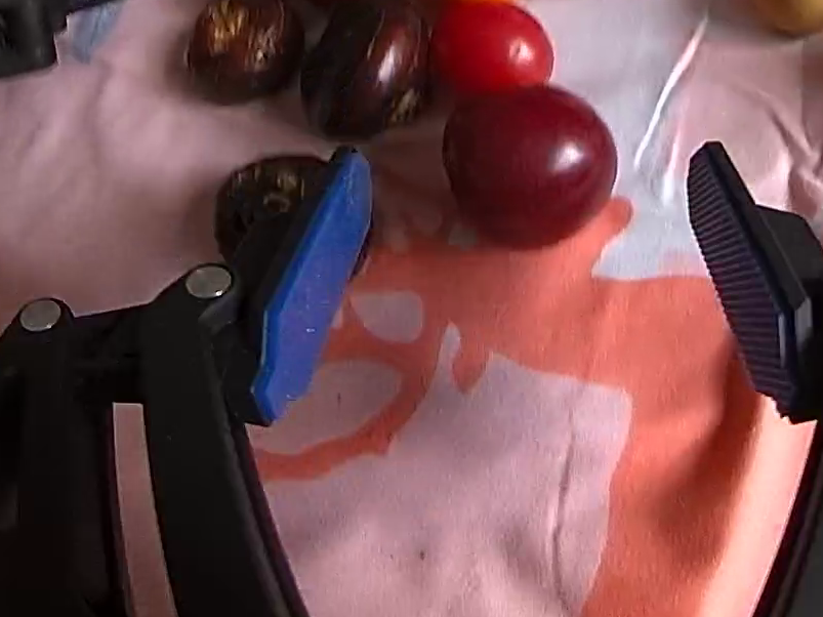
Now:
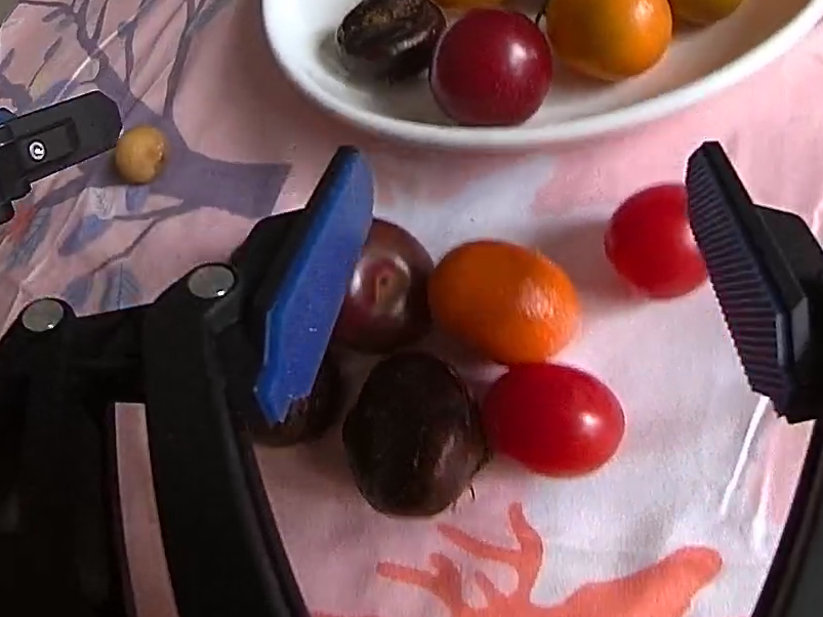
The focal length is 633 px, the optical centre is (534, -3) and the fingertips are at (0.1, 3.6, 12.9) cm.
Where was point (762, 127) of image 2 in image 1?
out of view
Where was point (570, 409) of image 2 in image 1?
[507, 36]
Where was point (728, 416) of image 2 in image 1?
[644, 79]
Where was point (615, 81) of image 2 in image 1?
out of view
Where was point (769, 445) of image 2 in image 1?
[679, 108]
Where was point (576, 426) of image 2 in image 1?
[511, 53]
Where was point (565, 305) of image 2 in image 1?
out of view
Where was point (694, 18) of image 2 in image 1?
out of view
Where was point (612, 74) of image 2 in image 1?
out of view
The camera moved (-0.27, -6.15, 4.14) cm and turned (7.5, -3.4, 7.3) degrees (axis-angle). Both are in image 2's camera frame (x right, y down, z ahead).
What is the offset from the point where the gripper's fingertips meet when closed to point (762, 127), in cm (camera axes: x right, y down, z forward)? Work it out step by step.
Same point in image 1: out of view, so can't triangulate
Estimated depth ~ 18.3 cm
Right of the camera ~ 7.0 cm
Down from the camera ~ 4.0 cm
Offset = (right, down, depth) - fingertips = (7.0, 4.0, 18.3) - (0.1, 3.6, 12.9) = (6.9, 0.4, 5.4) cm
Between the fingers? no
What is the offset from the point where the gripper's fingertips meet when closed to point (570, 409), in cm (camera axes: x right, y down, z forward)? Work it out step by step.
Same point in image 1: (507, 36)
Lens distortion: too large to triangulate
Estimated depth ~ 11.7 cm
Right of the camera ~ 0.8 cm
Down from the camera ~ 9.0 cm
Offset = (right, down, depth) - fingertips = (0.8, 9.0, 11.7) - (0.1, 3.6, 12.9) = (0.7, 5.4, -1.2) cm
Between the fingers? no
